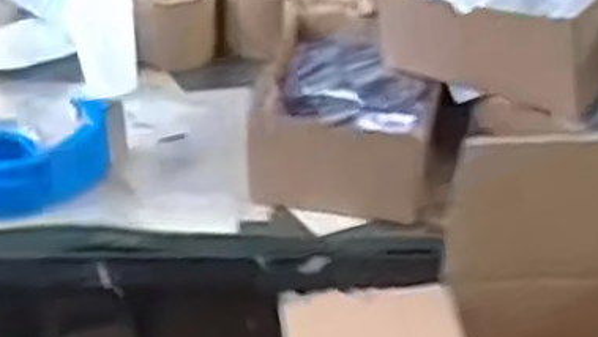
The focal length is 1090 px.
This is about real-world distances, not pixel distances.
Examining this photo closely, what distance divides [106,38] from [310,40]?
0.687ft

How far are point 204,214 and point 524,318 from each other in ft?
0.922

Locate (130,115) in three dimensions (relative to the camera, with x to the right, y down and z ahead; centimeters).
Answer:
(-16.1, -5.0, 103.4)

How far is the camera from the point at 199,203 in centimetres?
94.1

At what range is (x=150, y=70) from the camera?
3.578 feet

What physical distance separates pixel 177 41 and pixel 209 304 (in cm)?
26.6

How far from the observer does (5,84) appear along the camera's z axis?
1.050 m

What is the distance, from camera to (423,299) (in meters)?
0.712

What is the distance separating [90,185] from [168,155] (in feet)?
0.265

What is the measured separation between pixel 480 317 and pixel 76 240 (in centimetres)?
33.5

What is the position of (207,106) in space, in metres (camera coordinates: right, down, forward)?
(-0.089, -0.061, 1.059)

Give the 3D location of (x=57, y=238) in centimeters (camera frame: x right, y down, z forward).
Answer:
(-20.2, 5.9, 90.4)

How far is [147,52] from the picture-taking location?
3.581 feet

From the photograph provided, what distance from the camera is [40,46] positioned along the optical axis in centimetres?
116.8

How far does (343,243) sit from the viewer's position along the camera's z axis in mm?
899

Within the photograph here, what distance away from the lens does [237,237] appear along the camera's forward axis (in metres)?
0.902

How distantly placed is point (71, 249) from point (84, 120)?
0.113 metres

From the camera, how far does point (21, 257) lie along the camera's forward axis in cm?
89.2
